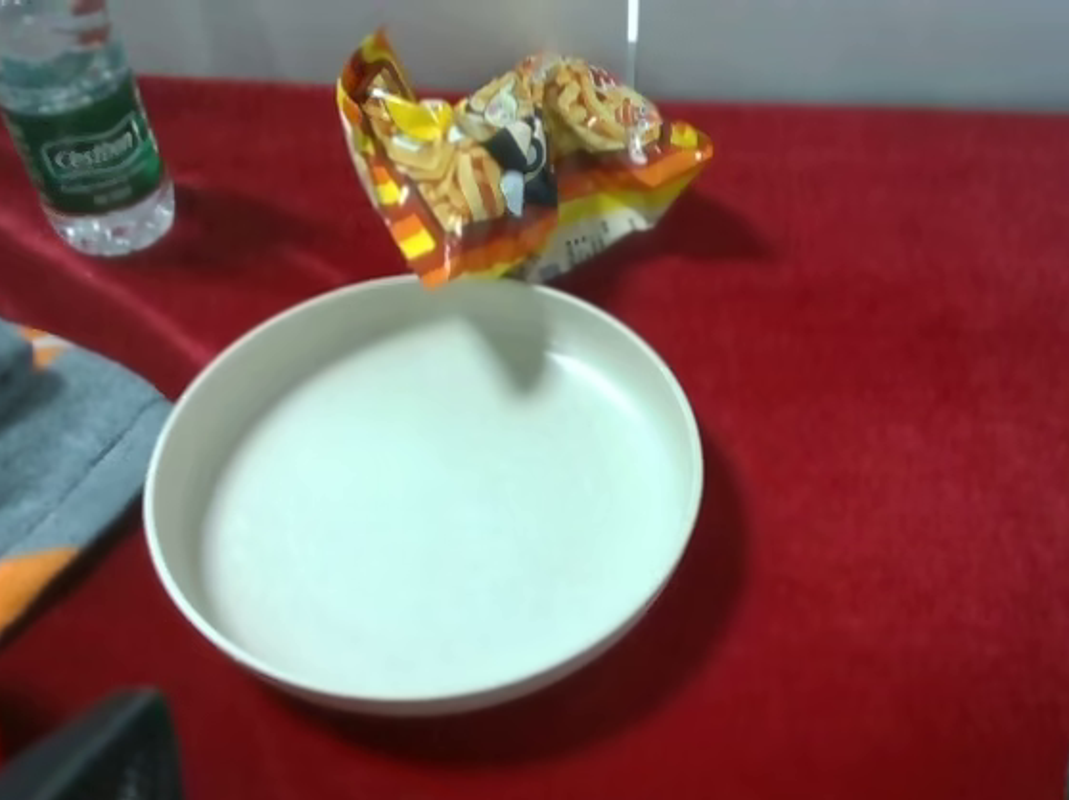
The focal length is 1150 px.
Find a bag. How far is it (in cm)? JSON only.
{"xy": [514, 157], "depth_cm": 49.7}
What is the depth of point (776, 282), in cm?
55.1
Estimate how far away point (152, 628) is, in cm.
43.1
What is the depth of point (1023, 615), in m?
0.43
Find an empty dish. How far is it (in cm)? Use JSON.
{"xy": [671, 412], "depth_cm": 46.2}
